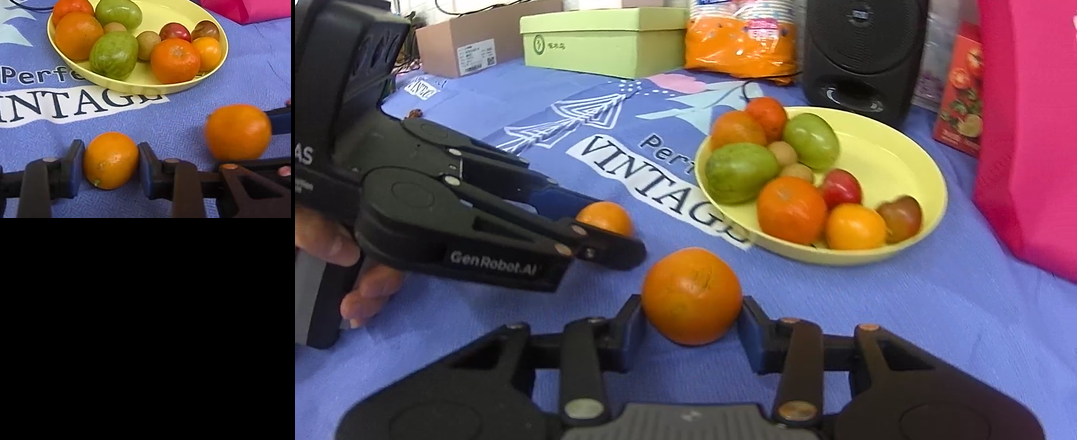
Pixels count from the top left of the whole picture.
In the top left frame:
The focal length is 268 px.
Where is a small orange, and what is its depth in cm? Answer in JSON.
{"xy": [111, 159], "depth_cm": 13.4}
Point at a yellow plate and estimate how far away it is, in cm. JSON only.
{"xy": [176, 6], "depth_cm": 31.7}
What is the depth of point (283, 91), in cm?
22.7
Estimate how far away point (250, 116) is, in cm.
14.1
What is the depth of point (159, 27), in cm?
29.2
